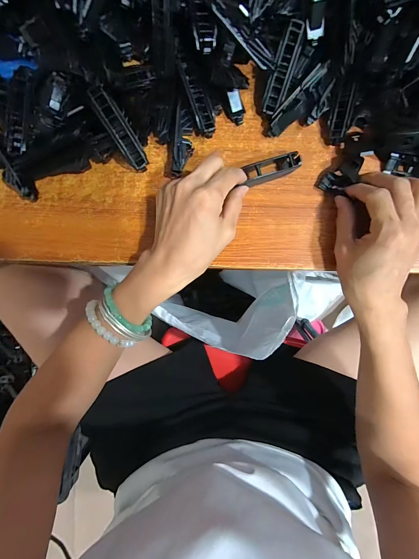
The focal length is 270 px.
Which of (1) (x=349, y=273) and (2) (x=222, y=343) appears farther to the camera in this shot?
(2) (x=222, y=343)

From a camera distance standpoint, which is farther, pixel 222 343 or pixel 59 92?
pixel 222 343

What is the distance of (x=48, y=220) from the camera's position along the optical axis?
0.276 m

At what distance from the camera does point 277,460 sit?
29.6 cm

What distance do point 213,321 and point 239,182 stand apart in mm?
308

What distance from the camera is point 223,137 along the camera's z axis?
0.274 m

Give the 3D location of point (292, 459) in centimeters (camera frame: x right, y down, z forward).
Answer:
(9.7, 21.0, 31.1)

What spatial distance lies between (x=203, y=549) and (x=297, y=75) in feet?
1.271

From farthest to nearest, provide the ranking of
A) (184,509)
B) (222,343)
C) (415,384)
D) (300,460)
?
(222,343) > (300,460) > (415,384) > (184,509)

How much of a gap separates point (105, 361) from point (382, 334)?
0.264 meters

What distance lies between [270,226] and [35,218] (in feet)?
0.799

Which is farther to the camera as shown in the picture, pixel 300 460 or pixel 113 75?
pixel 300 460

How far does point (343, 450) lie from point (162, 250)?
0.375 metres

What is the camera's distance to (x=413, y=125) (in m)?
0.243

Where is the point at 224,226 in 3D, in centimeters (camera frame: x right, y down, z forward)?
(1.3, -4.6, 23.0)

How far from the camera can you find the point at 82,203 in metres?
0.276

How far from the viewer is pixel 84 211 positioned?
0.905ft

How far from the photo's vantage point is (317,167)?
0.890 feet

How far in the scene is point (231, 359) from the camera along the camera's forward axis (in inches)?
18.43

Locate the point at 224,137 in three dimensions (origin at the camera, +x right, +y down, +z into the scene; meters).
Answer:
(0.016, -0.146, 0.274)

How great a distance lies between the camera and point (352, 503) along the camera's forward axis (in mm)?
331

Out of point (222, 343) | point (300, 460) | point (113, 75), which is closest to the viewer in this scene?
point (113, 75)

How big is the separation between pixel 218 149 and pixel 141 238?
0.395ft
